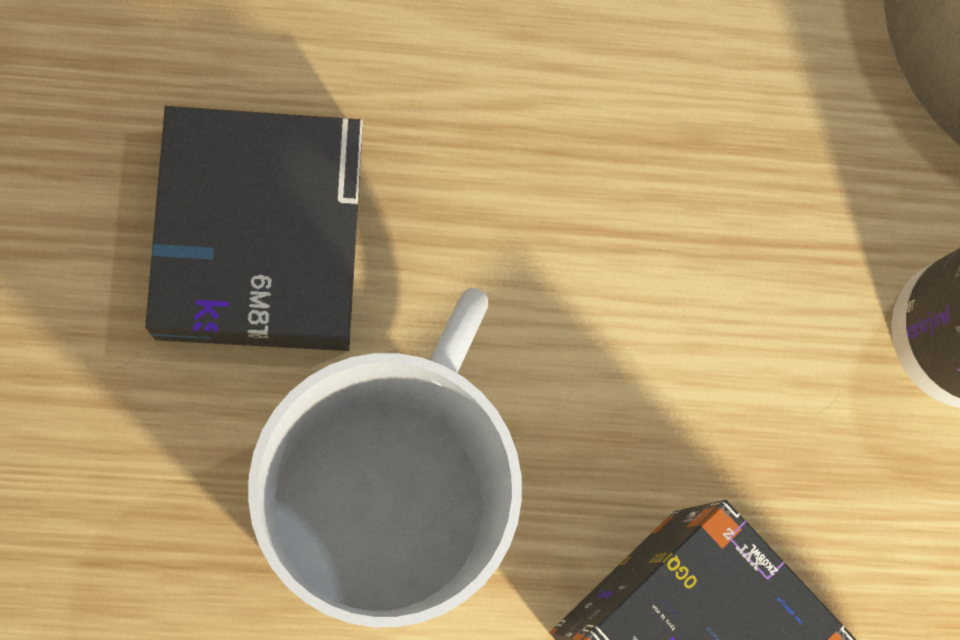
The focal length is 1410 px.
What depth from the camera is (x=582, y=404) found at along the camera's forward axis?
545 millimetres

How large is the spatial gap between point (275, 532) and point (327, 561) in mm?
32

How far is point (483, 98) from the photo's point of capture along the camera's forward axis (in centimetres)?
56.4

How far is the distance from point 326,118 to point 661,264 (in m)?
0.143

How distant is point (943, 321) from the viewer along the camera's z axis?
51.3 centimetres

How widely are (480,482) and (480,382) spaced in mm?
40

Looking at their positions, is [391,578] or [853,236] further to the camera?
[853,236]

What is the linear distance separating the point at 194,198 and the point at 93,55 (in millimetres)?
84

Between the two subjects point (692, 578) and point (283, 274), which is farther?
point (283, 274)

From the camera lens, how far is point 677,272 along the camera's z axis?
21.97 inches

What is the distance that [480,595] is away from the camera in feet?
1.732

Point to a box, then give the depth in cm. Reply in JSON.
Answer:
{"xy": [255, 229], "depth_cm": 51.6}

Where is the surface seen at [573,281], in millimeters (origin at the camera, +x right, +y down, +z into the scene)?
(37, -15, 554)

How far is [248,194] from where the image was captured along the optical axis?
20.41 inches

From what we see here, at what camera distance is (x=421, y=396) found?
49.4cm

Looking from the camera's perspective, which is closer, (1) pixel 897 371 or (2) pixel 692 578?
(2) pixel 692 578

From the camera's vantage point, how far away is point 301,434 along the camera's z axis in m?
0.516

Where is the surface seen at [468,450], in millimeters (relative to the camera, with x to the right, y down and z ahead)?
(-4, 49, 525)
